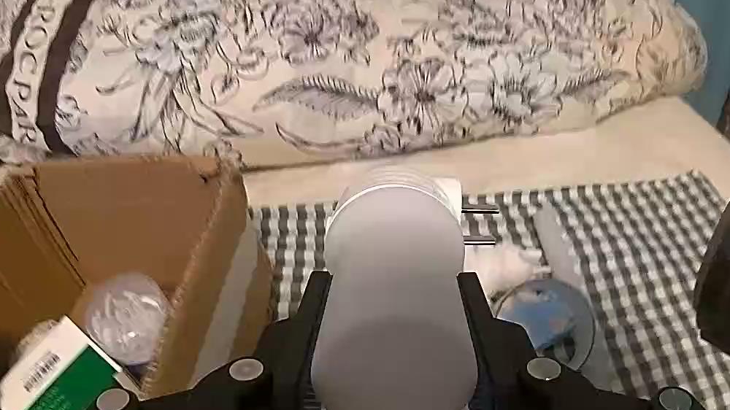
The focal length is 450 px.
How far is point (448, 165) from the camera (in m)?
0.523
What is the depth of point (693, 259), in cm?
37.4
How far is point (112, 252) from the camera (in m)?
0.347
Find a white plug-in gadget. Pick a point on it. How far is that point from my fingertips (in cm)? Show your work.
Where the fingertips would meet: pixel (390, 290), depth ≈ 13.1 cm
White plug-in gadget: pixel (390, 307), depth ≈ 8.8 cm
Forward = object depth - fingertip depth = 8.8 - 13.1 = -4.3 cm
Right of the fingertips ≈ 0.0 cm
Down from the fingertips ≈ -0.8 cm
Distance = √(forward² + right² + down²) = √((-4.3)² + 0.0² + (-0.8)²) = 4.4 cm
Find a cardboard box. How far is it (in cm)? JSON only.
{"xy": [117, 212], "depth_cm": 31.8}
